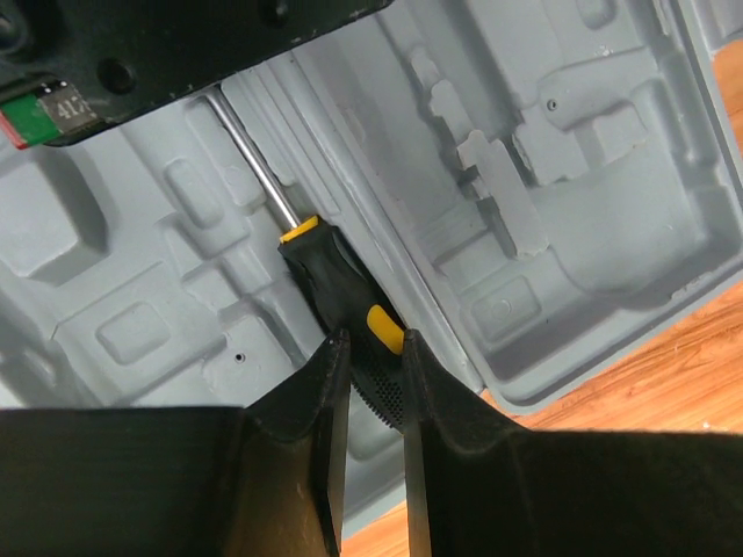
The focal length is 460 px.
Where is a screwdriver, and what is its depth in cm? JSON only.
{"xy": [344, 296], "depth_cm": 13.6}
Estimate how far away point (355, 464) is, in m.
0.158
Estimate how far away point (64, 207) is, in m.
0.131
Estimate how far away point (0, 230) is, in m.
0.125
